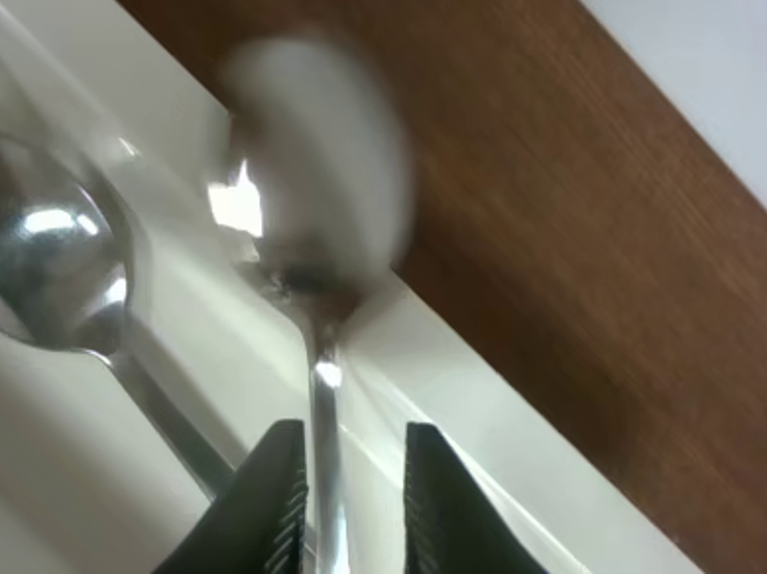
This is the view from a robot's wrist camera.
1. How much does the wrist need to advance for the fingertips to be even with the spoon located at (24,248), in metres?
~0.074 m
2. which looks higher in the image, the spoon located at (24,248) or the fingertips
the spoon located at (24,248)
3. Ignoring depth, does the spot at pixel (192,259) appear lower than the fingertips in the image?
no
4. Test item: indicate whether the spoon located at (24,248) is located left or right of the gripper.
left
